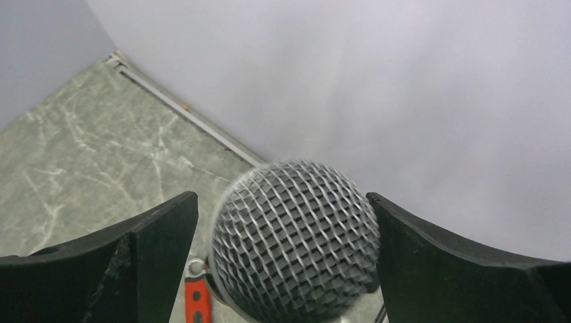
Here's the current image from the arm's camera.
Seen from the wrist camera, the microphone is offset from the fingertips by 8 millimetres right.
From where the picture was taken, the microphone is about 111 millimetres away.
